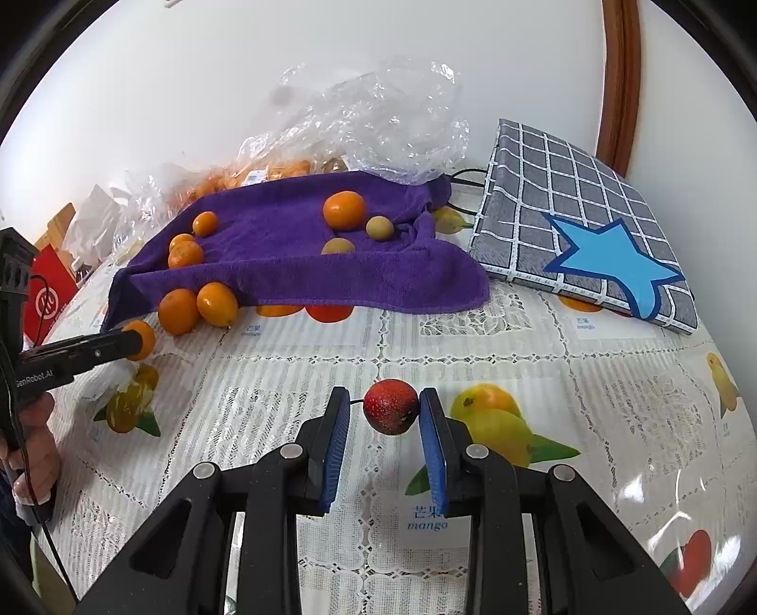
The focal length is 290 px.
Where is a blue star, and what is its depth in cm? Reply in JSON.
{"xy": [605, 252], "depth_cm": 20.7}
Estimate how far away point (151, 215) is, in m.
0.366
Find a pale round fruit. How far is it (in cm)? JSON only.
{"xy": [348, 244], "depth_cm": 22.2}
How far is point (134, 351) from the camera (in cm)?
14.8
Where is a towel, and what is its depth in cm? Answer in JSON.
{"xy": [264, 250], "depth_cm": 27.0}
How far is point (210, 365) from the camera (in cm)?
17.9
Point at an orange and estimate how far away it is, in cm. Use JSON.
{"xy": [177, 310], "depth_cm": 18.9}
